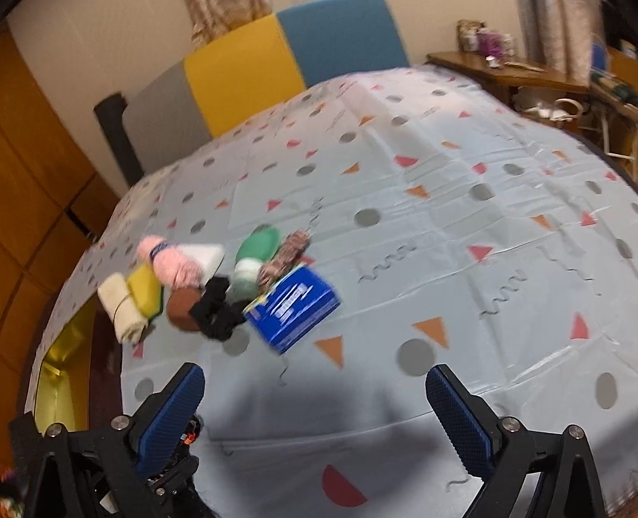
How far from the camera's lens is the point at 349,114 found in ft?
1.574

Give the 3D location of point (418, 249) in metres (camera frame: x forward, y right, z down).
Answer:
(0.256, 0.098, -0.010)

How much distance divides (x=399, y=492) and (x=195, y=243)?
0.406 metres

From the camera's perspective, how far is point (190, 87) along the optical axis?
0.771 metres

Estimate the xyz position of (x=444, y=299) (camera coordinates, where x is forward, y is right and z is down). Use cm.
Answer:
(21.4, 10.8, 3.2)

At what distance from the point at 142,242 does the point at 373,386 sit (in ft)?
1.110

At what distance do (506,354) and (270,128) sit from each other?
699 millimetres

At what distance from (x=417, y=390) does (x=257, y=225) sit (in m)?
0.287

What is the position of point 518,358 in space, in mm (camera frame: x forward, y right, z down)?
(155, 154, 72)

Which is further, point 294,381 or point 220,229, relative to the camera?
point 220,229

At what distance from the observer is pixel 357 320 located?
0.749 feet

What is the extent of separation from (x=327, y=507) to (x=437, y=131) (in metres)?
0.482

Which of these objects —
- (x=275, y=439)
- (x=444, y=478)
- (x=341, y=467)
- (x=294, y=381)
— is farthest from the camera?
(x=294, y=381)

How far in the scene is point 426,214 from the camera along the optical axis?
0.282m

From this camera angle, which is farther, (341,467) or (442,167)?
(442,167)

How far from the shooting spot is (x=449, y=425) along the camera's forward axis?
0.078 m

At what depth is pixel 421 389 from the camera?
0.171m

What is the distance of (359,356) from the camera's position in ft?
0.673

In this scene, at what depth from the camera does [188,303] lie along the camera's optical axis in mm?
249

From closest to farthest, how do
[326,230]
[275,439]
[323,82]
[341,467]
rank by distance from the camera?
[341,467] → [275,439] → [326,230] → [323,82]

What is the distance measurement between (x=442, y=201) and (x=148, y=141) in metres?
1.116

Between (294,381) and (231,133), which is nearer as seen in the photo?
(294,381)

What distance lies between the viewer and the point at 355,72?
75.3cm
